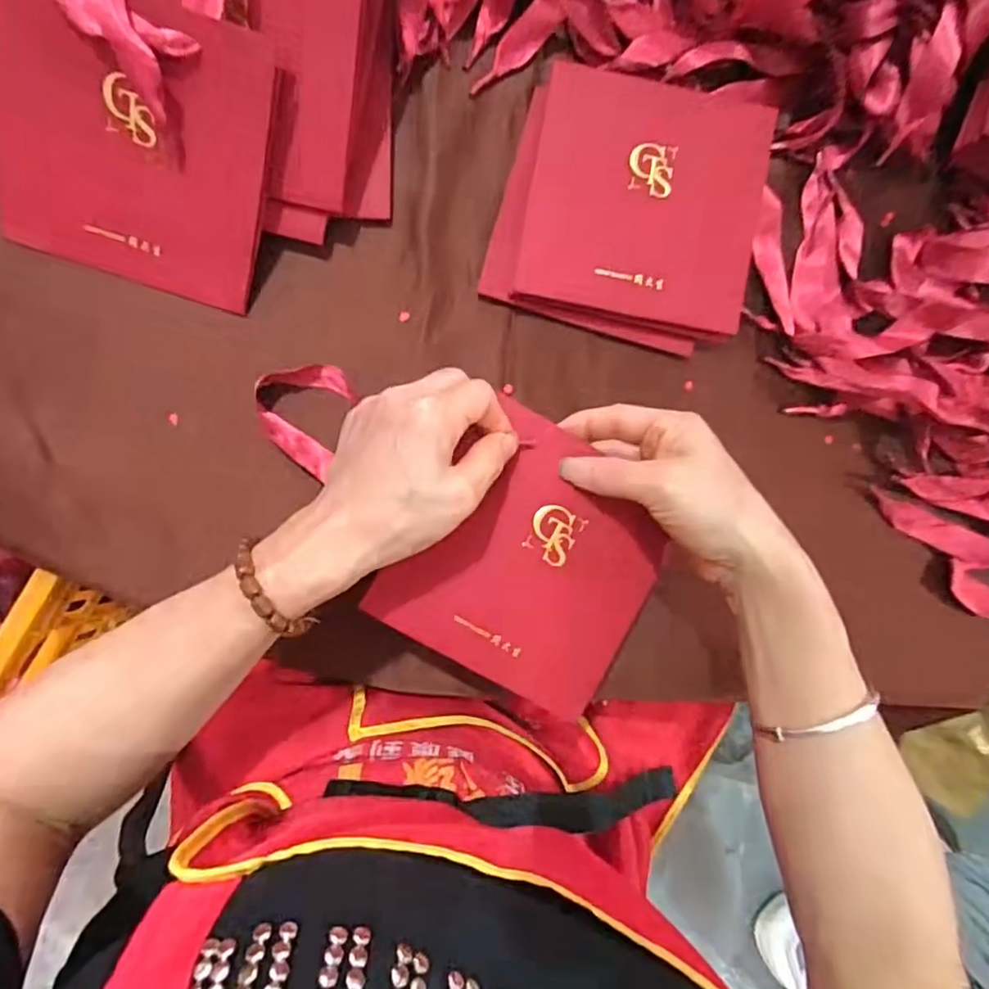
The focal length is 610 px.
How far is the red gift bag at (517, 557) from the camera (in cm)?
33.5
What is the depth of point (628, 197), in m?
0.362
